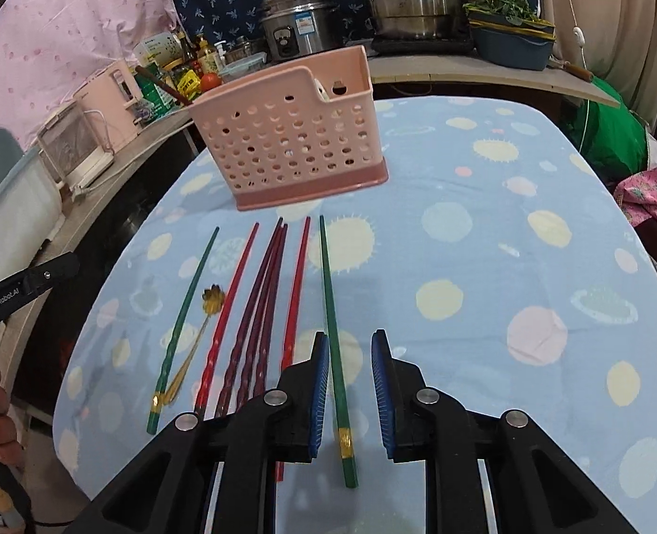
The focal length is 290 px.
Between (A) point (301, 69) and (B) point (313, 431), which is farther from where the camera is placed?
(A) point (301, 69)

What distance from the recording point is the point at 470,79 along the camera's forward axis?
455 mm

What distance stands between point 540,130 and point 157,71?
100.9 centimetres

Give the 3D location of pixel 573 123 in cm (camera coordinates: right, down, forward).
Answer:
(68.6, -41.6, 53.5)

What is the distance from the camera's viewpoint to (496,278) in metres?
0.200

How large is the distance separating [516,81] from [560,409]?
61.4cm

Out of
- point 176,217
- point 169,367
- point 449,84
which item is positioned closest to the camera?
point 169,367

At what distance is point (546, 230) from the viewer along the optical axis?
21.2cm

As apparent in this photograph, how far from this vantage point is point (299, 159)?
287mm

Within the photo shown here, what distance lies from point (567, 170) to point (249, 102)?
370 mm

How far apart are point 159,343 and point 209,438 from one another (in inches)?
8.97

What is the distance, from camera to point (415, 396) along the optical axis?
0.076m

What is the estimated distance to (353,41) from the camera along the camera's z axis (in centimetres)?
90.9

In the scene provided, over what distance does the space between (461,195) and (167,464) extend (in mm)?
301

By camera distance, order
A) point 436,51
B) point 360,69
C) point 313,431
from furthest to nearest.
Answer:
point 436,51, point 360,69, point 313,431

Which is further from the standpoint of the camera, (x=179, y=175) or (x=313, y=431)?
(x=179, y=175)

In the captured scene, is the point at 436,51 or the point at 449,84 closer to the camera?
the point at 449,84

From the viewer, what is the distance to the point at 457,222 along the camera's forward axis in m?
0.244

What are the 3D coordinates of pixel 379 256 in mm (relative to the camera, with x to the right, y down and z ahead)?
(43, -9, 245)

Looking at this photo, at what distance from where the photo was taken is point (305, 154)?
28.2 cm

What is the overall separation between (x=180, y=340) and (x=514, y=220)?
1.082ft

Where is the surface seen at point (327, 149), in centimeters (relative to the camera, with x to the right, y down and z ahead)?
(-0.2, -11.8, 27.8)

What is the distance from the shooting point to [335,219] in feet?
0.945
